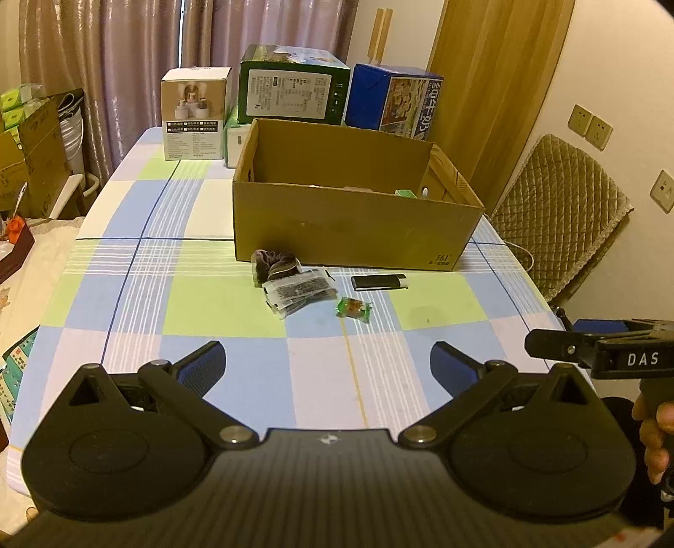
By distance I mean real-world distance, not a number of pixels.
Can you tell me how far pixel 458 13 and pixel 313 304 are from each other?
33.31 inches

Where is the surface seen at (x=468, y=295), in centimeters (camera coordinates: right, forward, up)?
(21.8, 45.5, -4.4)

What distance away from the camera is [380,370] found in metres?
0.343

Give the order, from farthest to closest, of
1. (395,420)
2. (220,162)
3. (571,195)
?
(571,195) > (220,162) > (395,420)

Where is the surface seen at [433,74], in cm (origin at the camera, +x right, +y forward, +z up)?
(27.1, 67.0, 50.0)

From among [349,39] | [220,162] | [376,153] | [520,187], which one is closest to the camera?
[376,153]

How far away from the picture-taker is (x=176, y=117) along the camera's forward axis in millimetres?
523

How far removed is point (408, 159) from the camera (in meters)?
0.558

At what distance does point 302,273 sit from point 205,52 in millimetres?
1384

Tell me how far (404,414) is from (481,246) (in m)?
0.385

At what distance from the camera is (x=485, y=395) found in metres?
0.072

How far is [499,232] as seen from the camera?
1043 mm

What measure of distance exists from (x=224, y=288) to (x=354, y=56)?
132.0 cm

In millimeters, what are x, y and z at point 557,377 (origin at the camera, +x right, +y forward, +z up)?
(68, 71, -33)

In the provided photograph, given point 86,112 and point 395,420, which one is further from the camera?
point 86,112

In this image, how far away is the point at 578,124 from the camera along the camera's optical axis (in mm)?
704

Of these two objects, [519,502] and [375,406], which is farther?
[375,406]

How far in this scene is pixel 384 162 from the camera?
0.562m

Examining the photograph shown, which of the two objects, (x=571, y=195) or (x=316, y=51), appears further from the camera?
(x=571, y=195)

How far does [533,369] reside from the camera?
0.366m

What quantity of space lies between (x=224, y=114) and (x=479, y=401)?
0.640 meters

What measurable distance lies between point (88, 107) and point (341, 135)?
148.8 cm

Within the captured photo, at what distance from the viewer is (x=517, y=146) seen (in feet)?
3.136
